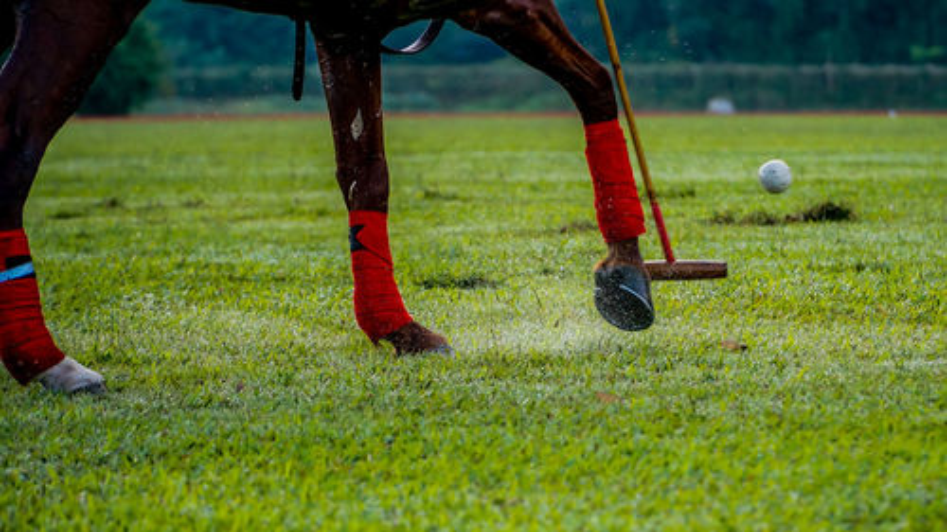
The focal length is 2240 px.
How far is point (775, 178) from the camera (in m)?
20.562
